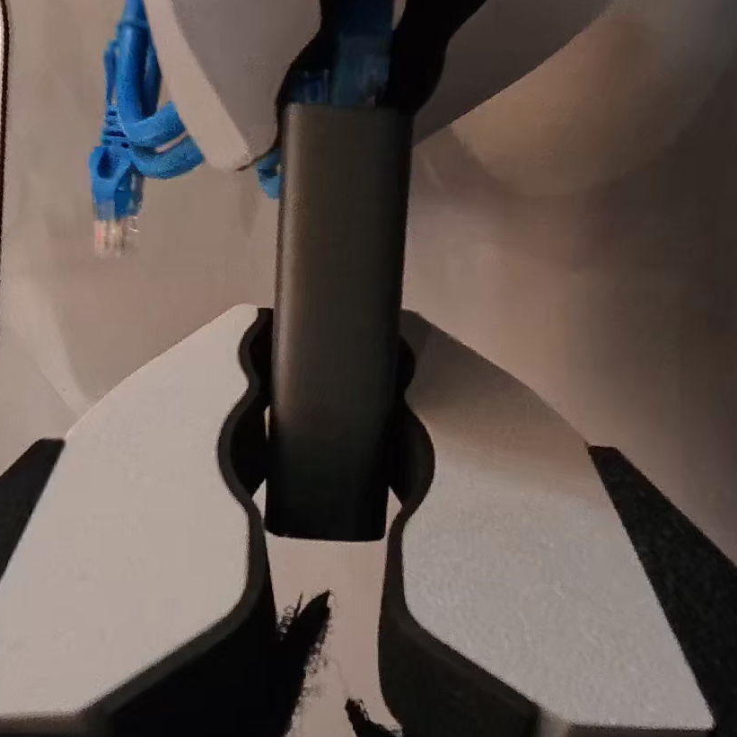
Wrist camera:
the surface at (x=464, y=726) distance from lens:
2.8 inches
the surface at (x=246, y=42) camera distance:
3.8 inches
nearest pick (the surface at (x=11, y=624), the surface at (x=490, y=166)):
The surface at (x=11, y=624)
